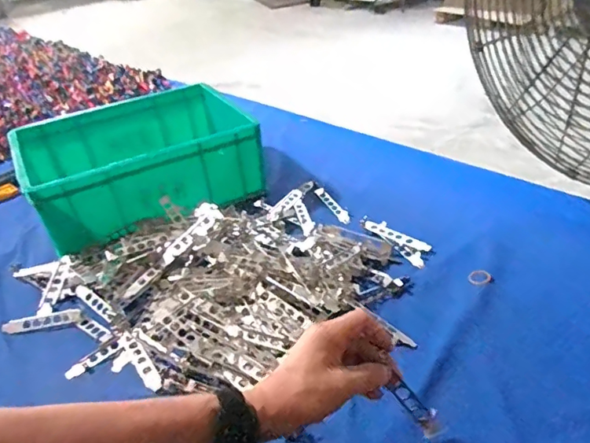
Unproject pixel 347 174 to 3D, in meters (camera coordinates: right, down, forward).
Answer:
(0.112, -0.097, 1.042)

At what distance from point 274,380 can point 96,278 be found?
453mm

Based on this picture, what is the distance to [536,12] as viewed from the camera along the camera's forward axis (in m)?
0.807

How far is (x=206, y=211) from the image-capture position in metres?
0.809

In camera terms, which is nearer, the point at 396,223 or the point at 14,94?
the point at 396,223

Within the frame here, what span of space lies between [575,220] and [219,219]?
0.573 m

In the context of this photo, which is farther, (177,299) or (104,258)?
(104,258)

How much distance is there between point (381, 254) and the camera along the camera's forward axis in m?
0.767

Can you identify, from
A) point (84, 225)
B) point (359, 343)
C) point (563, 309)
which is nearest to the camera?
point (359, 343)

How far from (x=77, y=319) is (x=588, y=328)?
2.271ft

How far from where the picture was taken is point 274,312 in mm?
650

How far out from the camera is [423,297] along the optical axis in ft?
2.230

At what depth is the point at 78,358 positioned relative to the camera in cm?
64.8

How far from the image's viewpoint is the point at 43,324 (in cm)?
70.9

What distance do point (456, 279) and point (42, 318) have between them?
61.4cm

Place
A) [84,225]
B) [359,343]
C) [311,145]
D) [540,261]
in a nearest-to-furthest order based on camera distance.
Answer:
[359,343] < [540,261] < [84,225] < [311,145]

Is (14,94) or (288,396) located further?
(14,94)

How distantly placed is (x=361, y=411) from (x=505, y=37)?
26.77 inches

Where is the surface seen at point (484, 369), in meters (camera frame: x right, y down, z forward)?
(0.228, 0.178, 0.571)

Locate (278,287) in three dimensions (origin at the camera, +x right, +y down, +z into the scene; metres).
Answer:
(-0.023, 0.093, 0.681)

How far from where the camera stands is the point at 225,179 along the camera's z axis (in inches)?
37.14

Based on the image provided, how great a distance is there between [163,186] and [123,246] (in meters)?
0.156

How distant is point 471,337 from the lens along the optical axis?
614 mm
